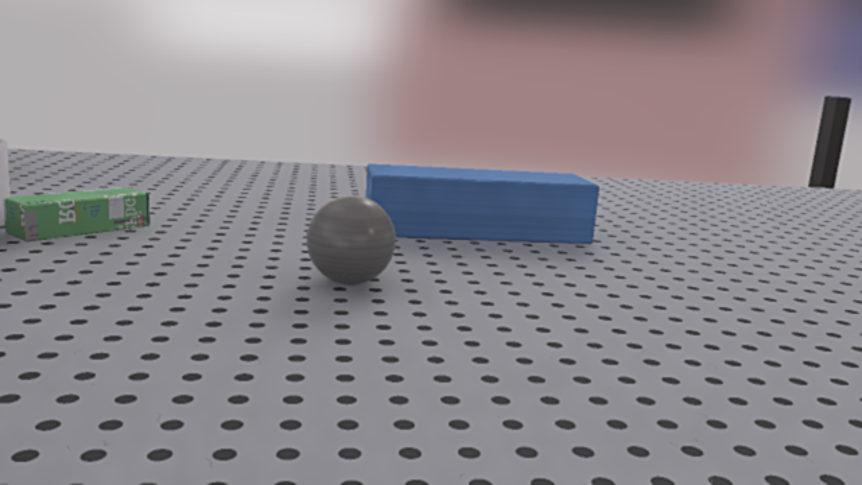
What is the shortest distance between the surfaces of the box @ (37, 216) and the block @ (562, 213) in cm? 13.1 cm.
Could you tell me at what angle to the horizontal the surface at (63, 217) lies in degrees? 90 degrees.
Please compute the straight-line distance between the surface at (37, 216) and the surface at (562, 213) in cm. 30.2 cm.
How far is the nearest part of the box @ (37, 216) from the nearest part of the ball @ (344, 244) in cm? 13.5 cm.
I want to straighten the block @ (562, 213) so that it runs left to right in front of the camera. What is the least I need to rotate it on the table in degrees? 8 degrees.
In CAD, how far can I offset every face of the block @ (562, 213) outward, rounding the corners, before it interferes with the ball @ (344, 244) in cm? 7.7 cm.
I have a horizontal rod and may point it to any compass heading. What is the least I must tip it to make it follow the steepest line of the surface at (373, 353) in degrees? 0 degrees.
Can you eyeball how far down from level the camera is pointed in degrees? 14 degrees.
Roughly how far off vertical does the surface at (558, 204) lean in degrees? 0 degrees.
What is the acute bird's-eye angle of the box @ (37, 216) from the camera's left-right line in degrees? 50 degrees.
